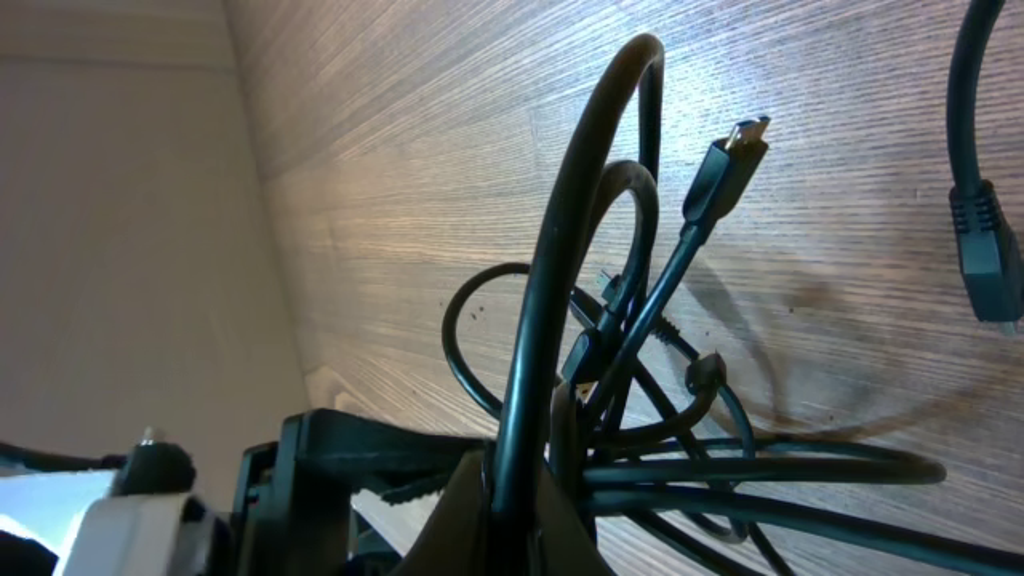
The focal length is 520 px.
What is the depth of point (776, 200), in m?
0.211
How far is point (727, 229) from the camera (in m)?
0.230
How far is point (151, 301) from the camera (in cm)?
71.4
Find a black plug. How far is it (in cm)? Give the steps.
Pixel: (986, 240)
Endpoints: (978, 190), (1000, 324)
Size in pixels = sqrt((1000 - 978)**2 + (324 - 190)**2) = 136 px
True size ~ 4.4 cm
Depth = focal length * true size / size in pixels = 520 * 4.4 / 136 = 16.8 cm
